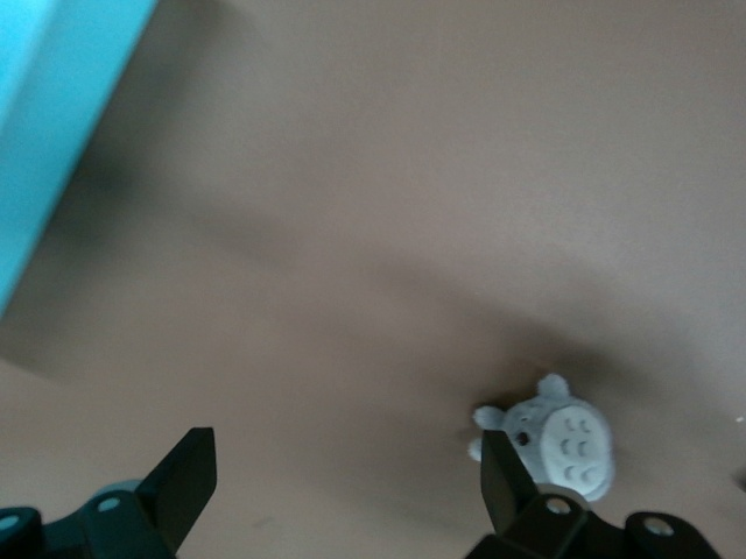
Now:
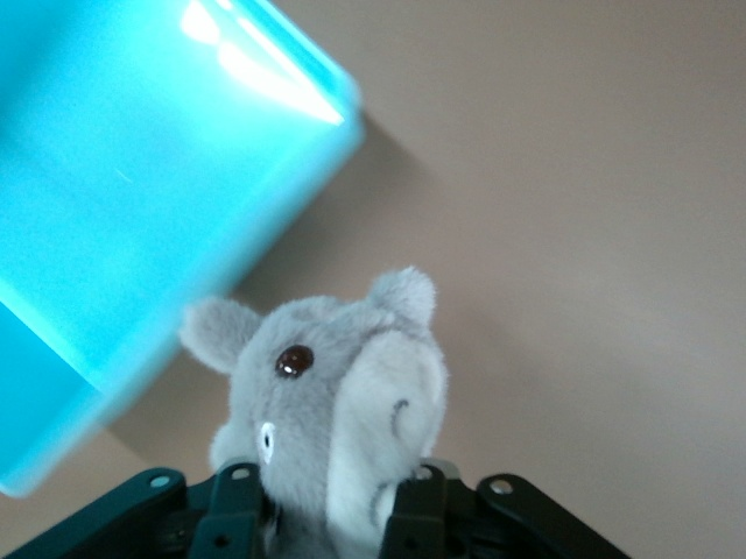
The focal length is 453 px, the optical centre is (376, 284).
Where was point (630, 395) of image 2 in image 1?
[469, 201]
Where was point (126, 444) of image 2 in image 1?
[6, 361]
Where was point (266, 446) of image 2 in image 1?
moved
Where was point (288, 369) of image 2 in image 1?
moved
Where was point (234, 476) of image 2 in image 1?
on the gripper
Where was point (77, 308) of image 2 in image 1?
out of view
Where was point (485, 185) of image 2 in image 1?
[293, 19]
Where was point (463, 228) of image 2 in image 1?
[283, 67]
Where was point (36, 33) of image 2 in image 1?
out of view
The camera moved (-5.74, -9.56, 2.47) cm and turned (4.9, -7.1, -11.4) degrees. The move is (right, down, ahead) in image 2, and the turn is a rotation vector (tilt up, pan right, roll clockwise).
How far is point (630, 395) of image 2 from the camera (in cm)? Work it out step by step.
In image 1: (469, 201)
Lens distortion: small
Corrected for the turn = (469, 201) rotated by (-4.9, 7.1, 11.4) degrees = (539, 264)
Shift in y = 264 − 395 = -131 px
Pixels from centre = 264 − 284 = -20 px
Depth = (focal length × move down − pixels from centre × move ahead) ÷ shift = (453 × (-9.56) − (-20) × 2.47) ÷ (-131) = (-4330.68 − (-49.4)) ÷ (-131) = -4281.28 ÷ (-131) = 32.7 cm
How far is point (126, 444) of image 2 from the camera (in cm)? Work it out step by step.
In image 1: (6, 361)
Lens distortion: small
Corrected for the turn = (6, 361) rotated by (-4.9, 7.1, 11.4) degrees = (77, 328)
Shift in y = 328 − 444 = -116 px
Pixels from centre = 328 − 284 = 44 px
Depth = (focal length × move down − pixels from centre × move ahead) ÷ shift = (453 × (-9.56) − 44 × 2.47) ÷ (-116) = (-4330.68 − 108.68) ÷ (-116) = -4439.36 ÷ (-116) = 38.3 cm
